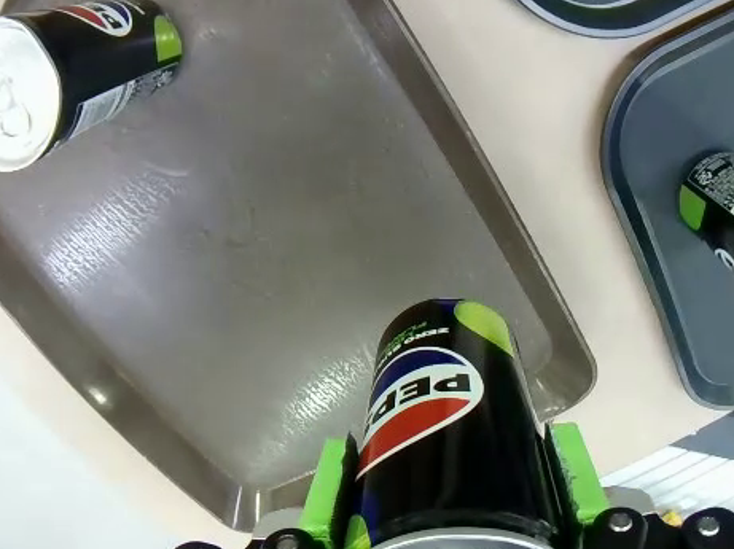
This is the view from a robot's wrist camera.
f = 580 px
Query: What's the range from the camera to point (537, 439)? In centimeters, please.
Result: Around 12.7 centimeters
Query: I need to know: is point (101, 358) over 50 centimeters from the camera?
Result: No
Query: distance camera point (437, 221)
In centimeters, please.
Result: Around 29.8 centimeters
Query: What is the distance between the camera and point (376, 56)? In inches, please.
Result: Around 10.2 inches
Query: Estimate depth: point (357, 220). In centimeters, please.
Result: Around 30.0 centimeters
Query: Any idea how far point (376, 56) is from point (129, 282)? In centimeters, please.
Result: Around 19.2 centimeters
